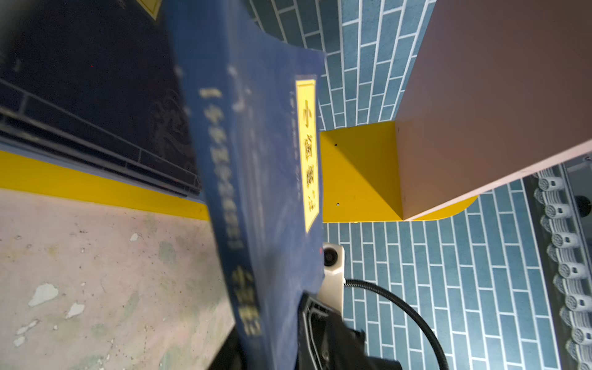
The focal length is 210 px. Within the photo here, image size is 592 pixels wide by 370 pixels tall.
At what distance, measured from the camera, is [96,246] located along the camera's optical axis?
0.828 ft

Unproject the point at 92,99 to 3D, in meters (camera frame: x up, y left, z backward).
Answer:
(0.052, 0.106, -0.113)

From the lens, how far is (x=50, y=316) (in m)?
0.211

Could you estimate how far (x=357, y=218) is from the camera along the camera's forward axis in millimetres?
432

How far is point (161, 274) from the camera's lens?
337mm

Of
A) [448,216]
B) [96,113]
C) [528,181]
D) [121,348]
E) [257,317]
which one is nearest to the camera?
[257,317]

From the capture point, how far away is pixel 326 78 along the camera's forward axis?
22.98 inches

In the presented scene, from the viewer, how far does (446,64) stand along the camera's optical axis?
0.699 feet

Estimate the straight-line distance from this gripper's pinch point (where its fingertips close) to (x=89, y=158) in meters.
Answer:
0.131

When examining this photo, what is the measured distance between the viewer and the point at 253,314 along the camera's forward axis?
7.6 centimetres

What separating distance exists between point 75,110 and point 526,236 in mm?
989

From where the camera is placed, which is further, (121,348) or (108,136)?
(121,348)

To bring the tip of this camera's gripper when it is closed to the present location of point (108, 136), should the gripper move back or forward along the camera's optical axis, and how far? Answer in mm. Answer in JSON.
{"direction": "forward", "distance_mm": 26}

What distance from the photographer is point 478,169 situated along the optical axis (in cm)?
16.6

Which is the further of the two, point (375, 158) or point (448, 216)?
point (375, 158)

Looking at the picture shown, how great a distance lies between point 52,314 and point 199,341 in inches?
10.25

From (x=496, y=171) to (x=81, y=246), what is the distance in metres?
0.400

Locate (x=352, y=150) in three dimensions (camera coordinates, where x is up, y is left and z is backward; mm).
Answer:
(104, -141, -454)

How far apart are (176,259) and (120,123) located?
29.2cm

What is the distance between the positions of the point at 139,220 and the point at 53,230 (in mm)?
93

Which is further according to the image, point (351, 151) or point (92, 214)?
point (351, 151)

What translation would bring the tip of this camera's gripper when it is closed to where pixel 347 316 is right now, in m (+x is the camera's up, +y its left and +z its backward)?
(-0.331, -0.215, -0.649)

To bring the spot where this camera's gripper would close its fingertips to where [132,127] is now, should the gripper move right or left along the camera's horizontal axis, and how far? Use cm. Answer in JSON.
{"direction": "left", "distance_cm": 9.9}

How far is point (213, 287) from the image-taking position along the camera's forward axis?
461mm

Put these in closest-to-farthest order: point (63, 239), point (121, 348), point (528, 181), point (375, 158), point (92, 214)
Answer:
point (63, 239), point (92, 214), point (121, 348), point (375, 158), point (528, 181)

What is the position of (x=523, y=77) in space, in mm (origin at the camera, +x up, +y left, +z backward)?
(69, -139, -123)
